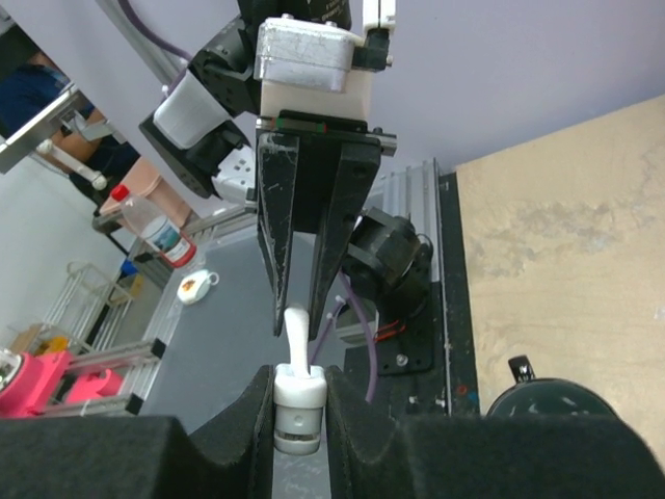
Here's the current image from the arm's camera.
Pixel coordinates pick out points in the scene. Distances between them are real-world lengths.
From pixel <164, 432> to pixel <608, 59> it is seventy-seven centimetres.
From the viewpoint of this photo, pixel <293, 424> is twelve centimetres away.
The z-distance from the camera to pixel <110, 160> is one hundred forty-six centimetres.
The camera is separated from pixel <608, 59> by sixty-four centimetres.
Compared with pixel <164, 432>, pixel <100, 82> is farther from the lens by eighty-five centimetres.
In the real scene, pixel <293, 424> and pixel <100, 82> are separated by ninety-seven centimetres, point to point.
